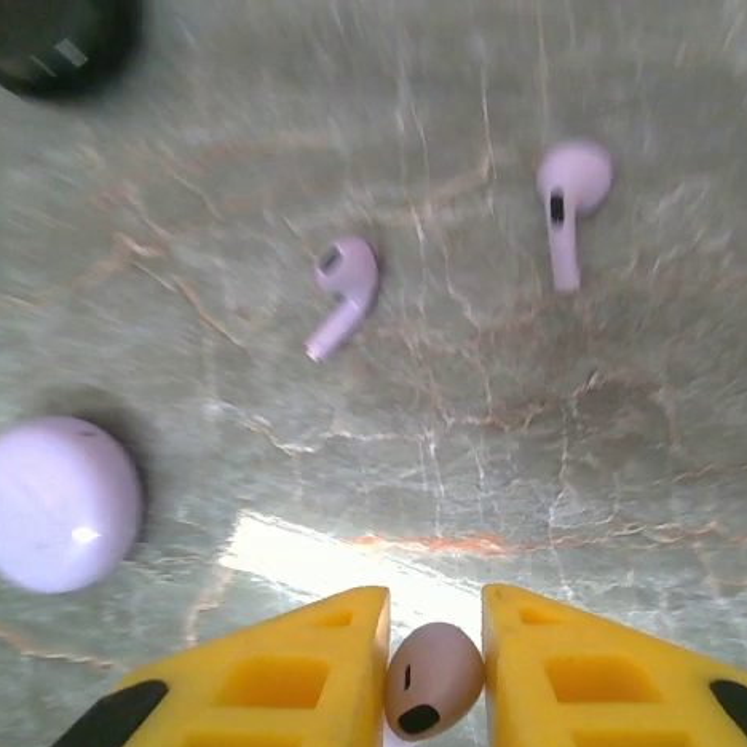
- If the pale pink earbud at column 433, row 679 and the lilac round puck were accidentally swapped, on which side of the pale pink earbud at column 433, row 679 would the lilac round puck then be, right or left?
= right
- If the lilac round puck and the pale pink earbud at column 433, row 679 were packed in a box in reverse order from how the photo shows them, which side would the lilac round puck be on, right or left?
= right
